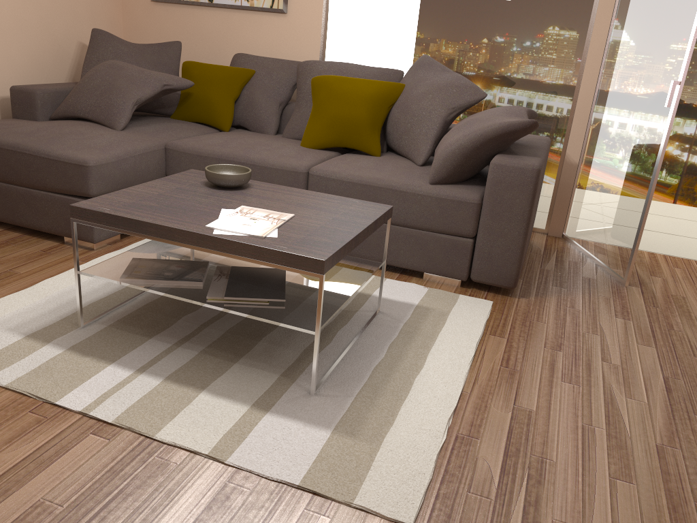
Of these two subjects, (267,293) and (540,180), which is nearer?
(267,293)

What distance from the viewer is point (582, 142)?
170 inches

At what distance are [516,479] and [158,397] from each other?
127 centimetres

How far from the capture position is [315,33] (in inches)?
187

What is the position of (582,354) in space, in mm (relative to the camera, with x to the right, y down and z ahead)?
(1098, 435, 2825)

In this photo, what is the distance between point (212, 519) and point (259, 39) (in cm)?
413

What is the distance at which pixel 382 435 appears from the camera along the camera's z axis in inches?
82.7

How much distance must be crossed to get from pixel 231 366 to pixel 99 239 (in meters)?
1.50

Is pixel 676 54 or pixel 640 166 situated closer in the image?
pixel 676 54

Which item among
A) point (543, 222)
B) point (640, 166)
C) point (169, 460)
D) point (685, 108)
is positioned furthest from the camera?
point (685, 108)

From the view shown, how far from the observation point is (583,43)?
417 centimetres

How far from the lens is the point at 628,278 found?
12.1ft

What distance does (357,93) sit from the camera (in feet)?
12.9

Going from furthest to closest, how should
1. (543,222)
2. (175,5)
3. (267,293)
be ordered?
(175,5)
(543,222)
(267,293)

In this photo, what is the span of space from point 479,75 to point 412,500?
3461mm

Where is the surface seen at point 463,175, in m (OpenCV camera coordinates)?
(0.65, -0.49, 3.41)

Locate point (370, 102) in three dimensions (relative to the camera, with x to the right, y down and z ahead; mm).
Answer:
(144, -1033, 3923)

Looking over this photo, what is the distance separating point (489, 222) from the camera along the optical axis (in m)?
3.26

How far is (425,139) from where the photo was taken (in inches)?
145

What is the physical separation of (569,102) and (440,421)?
299 centimetres

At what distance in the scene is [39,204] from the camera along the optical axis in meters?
3.48

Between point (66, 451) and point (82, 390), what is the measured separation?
33 cm

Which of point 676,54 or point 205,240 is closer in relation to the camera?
point 205,240
